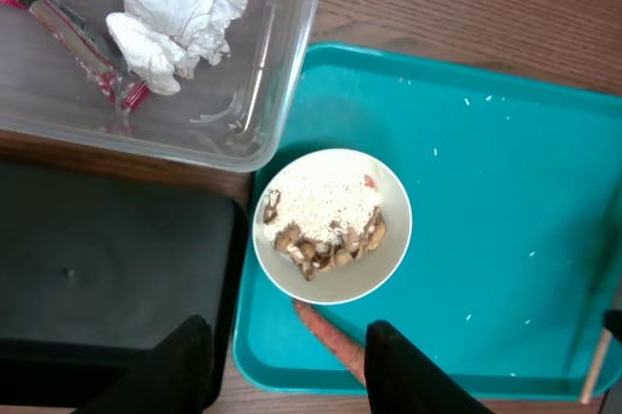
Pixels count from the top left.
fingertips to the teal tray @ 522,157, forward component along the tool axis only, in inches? About 10.3in
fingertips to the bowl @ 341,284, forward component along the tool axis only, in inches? About 7.2in
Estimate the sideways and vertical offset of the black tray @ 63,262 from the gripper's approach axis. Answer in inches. Left 7.0in and down 4.4in
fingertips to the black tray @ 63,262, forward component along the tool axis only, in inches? About 7.2in
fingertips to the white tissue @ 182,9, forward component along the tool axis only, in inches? About 8.1in
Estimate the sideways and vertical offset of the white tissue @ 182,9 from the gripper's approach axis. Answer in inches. Left 2.7in and up 2.7in
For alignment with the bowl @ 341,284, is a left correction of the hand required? No
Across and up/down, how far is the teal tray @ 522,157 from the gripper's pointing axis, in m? Right 0.208m and down 0.050m
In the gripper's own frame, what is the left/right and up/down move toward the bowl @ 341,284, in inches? Right 1.6in and down 5.1in
